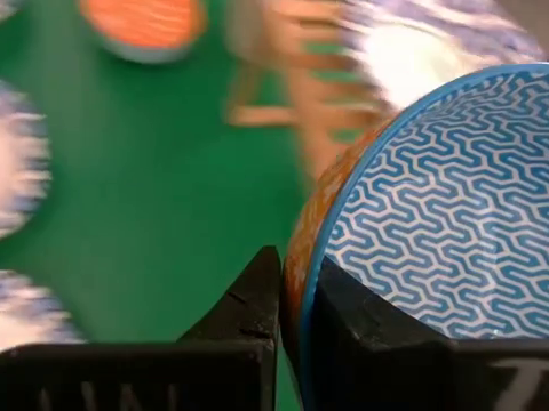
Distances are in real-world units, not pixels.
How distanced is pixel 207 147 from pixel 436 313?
34.4cm

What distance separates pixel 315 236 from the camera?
3.32 inches

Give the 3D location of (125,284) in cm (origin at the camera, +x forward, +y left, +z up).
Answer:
(33.9, 13.9, -7.4)

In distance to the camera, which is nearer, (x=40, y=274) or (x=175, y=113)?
(x=40, y=274)

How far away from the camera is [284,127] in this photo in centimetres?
47.6

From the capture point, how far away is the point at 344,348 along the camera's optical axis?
0.207ft

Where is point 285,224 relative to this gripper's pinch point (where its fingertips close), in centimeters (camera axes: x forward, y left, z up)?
(31.0, -0.5, -0.2)

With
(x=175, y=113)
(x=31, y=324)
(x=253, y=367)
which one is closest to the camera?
(x=253, y=367)

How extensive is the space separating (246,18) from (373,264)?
0.498 m

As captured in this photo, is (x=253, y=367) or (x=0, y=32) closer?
(x=253, y=367)

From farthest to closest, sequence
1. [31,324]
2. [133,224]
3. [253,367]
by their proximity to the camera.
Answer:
[133,224], [31,324], [253,367]

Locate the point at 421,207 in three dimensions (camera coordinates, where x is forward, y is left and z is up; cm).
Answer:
(12.8, -5.0, -0.1)

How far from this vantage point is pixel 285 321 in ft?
0.289

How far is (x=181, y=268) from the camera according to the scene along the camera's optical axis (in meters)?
0.360

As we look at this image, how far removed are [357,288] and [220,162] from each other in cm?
36.3

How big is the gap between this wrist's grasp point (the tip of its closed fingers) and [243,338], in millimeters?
52

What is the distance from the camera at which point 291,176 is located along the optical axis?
44.8 cm

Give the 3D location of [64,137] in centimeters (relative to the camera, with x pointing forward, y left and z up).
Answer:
(37.9, 22.0, 7.1)

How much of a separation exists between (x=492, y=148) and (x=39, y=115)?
0.415m

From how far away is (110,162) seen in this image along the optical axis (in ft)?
1.262

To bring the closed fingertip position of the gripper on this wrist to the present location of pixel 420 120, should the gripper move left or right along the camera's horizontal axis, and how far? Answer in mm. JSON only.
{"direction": "right", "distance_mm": 39}

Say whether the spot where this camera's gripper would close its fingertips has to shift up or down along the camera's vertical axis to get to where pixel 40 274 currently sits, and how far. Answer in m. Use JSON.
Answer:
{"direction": "down", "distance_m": 0.043}

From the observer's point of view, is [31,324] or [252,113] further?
[252,113]

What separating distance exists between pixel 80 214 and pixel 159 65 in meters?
0.211

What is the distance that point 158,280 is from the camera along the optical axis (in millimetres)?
349

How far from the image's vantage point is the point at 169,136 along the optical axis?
418 millimetres

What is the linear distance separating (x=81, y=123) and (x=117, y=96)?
5.3cm
